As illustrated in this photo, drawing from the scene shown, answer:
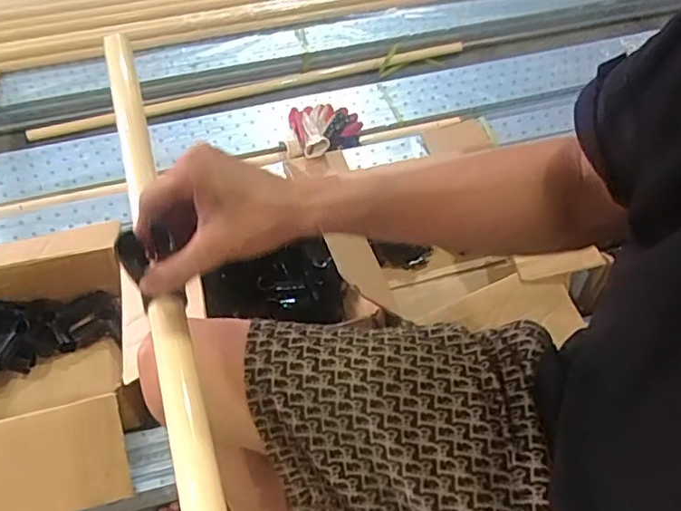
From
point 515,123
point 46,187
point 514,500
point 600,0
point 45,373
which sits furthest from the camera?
point 600,0

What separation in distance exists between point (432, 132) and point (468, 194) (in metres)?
0.928

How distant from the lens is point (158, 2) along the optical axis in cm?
157.4

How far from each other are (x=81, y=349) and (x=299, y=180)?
0.704 m

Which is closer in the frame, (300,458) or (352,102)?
(300,458)

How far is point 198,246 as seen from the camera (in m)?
0.389

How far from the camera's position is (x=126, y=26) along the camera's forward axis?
1531mm

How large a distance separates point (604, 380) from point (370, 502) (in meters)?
0.206

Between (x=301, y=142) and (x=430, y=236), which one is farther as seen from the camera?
(x=301, y=142)

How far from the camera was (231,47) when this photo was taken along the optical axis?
152.5 cm

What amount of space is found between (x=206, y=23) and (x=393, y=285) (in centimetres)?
95.2

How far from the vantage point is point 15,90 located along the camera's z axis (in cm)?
141.3

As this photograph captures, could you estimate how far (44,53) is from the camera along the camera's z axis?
147.5 cm

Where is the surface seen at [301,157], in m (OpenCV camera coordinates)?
(-0.084, -0.209, 1.243)

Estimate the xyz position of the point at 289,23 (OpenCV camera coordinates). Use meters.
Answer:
(-0.140, -0.632, 1.588)

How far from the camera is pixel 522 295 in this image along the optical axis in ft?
2.940

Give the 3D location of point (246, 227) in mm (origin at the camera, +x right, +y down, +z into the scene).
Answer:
(-63, -19, 392)

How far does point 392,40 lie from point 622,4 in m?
0.675

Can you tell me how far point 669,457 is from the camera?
0.336 metres

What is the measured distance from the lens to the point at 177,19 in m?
1.540

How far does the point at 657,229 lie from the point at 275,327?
30.2 cm

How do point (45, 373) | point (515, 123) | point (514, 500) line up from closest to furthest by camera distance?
point (514, 500)
point (45, 373)
point (515, 123)

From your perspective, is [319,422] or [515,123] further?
[515,123]
